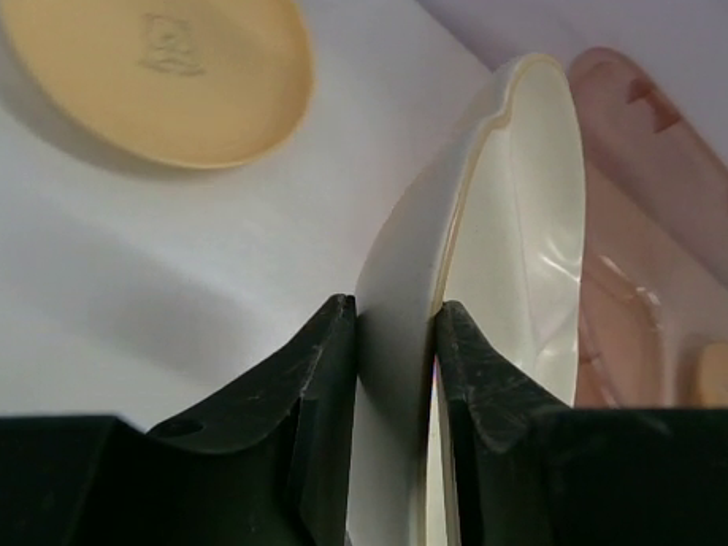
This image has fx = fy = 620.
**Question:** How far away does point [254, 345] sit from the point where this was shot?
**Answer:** 39.5 cm.

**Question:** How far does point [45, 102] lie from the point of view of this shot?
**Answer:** 35.8 cm.

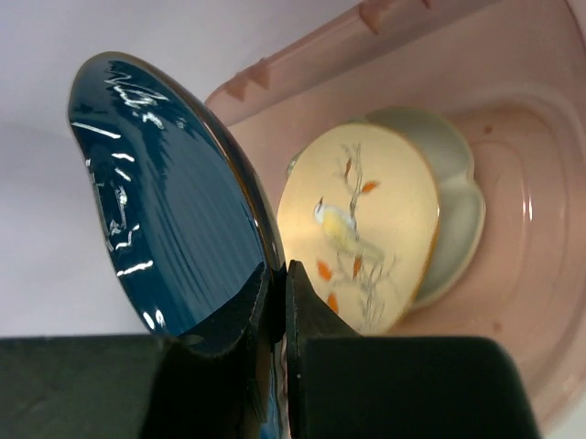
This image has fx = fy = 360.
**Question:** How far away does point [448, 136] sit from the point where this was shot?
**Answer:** 33.0 cm.

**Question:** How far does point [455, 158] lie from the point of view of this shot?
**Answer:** 32.3 cm.

